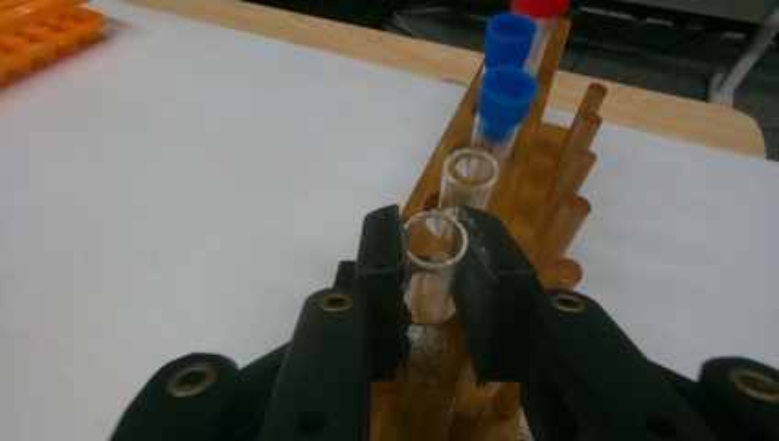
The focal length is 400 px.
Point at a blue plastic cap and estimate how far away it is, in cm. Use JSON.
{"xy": [509, 26], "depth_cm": 13.4}
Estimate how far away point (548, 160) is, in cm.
25.0
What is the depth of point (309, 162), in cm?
27.6
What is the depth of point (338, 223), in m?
0.241
